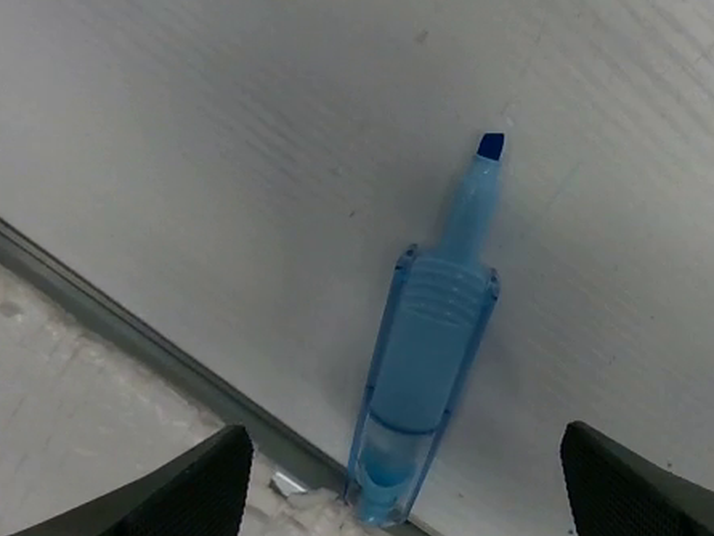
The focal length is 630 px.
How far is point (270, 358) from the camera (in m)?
0.179
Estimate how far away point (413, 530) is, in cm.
19.6
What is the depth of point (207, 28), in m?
0.148
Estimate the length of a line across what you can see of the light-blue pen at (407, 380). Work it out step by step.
Actual size ≈ 11.3 cm
Edges: (357, 514), (502, 135)
Size in pixels = √((502 − 357)² + (514 − 135)²) = 406 px
